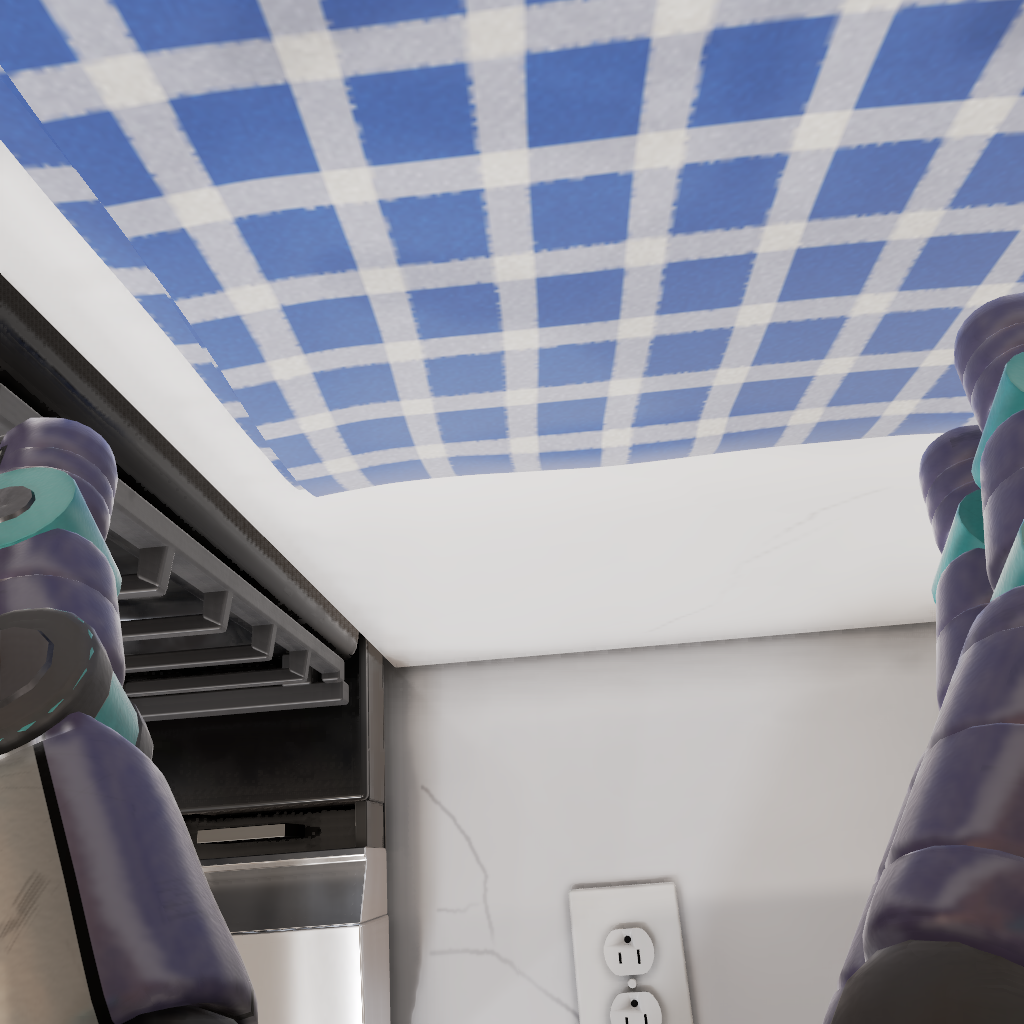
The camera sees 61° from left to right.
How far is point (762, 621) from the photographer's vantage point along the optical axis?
62.4cm

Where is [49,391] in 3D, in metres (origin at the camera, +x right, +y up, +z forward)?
(-0.133, 0.035, 0.247)

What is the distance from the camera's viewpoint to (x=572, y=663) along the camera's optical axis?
2.217 feet

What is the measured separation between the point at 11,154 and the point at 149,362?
0.081 meters

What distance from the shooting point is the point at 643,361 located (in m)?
0.266

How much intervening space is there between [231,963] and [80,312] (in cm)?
21.1

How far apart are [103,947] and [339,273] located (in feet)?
0.599

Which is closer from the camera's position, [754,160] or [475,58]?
[475,58]

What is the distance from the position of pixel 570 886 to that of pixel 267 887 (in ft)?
0.695

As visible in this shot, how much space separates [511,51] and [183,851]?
0.147 meters

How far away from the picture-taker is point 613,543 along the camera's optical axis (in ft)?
1.436

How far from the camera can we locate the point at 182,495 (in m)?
0.328

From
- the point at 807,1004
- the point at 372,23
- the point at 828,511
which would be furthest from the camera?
the point at 807,1004

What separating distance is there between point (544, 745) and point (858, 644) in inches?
10.04

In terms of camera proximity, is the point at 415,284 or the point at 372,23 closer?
the point at 372,23

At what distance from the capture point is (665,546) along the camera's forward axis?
17.65 inches

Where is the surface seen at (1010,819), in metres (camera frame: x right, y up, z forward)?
(0.030, -0.018, 0.052)

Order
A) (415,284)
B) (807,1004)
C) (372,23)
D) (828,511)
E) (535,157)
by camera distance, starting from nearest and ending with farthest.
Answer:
(372,23) → (535,157) → (415,284) → (828,511) → (807,1004)

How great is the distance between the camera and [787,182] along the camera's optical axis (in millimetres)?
197

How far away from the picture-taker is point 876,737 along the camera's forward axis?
0.641 meters

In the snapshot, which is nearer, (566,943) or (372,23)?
(372,23)

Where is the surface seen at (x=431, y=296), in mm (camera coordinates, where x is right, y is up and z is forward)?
(-21, 57, 228)

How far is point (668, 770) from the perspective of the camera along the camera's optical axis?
0.642m
